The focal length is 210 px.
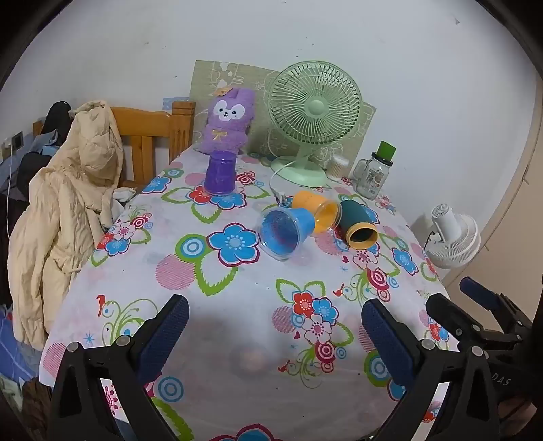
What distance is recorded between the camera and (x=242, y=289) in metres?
0.264

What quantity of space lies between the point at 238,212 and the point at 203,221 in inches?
2.75

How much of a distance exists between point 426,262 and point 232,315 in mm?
488

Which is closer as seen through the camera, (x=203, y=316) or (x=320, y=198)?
(x=203, y=316)

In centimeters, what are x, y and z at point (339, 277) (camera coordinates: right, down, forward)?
(10.7, 6.6, 32.3)

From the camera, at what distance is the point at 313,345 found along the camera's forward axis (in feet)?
0.737

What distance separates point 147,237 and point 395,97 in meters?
0.799

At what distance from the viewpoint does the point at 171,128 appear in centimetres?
53.4

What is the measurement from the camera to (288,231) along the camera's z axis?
335 mm

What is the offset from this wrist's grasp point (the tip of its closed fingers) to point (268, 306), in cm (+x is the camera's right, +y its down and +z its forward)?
(-0.6, 5.3, 12.3)

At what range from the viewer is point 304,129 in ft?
1.384

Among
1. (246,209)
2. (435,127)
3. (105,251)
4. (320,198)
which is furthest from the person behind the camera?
(435,127)

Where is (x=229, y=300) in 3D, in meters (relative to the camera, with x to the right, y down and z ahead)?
(-0.054, 0.079, 0.246)

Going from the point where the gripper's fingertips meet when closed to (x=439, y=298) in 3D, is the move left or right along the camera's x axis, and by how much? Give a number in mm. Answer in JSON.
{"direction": "right", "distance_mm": 121}

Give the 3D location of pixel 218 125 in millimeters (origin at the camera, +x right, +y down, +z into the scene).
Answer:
(-152, -306, 502)

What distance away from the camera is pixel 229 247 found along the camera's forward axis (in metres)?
0.314

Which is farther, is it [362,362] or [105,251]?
[105,251]

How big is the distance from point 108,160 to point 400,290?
83.7cm

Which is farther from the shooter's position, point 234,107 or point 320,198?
point 234,107

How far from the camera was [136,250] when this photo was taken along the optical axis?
257 millimetres

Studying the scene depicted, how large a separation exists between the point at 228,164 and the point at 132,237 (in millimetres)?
221

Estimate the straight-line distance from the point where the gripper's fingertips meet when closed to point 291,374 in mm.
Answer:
133

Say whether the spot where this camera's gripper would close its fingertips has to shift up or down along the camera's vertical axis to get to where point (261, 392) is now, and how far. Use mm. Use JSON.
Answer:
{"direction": "down", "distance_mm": 125}

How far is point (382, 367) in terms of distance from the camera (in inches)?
8.32

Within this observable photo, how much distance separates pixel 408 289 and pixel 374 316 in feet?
1.075

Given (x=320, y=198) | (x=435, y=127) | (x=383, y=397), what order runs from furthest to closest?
1. (x=435, y=127)
2. (x=320, y=198)
3. (x=383, y=397)

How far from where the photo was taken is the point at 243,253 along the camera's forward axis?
0.311 meters
